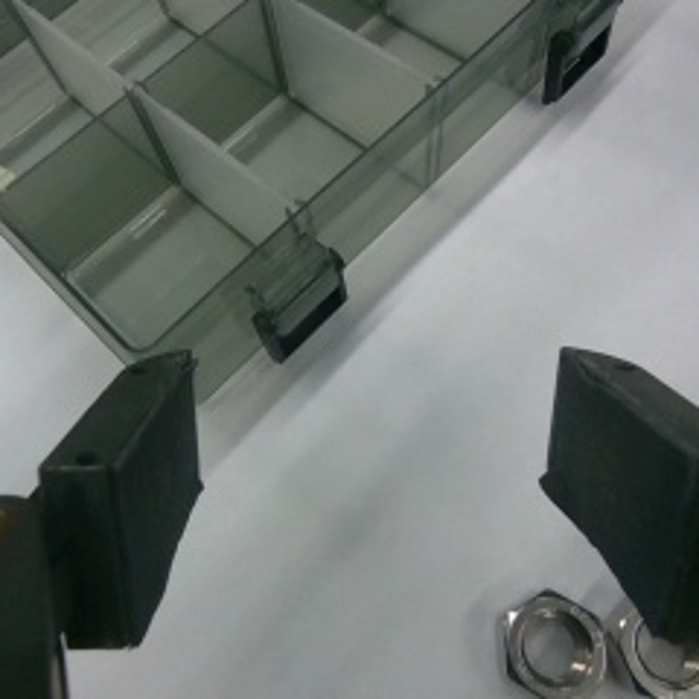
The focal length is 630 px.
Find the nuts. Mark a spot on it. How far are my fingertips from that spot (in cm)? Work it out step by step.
Where the fingertips would meet: pixel (379, 391), depth: about 11.4 cm
Nuts: pixel (551, 648), depth: about 13.9 cm
Forward = object depth - fingertip depth = 13.9 - 11.4 = 2.5 cm
Right of the fingertips: about 4.0 cm
Down from the fingertips: about 5.9 cm
Straight-line distance = sqrt(forward^2 + right^2 + down^2) = sqrt(2.5^2 + 4.0^2 + 5.9^2) = 7.6 cm
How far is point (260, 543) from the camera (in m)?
0.156
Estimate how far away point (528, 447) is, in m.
0.159
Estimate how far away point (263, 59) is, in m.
0.194
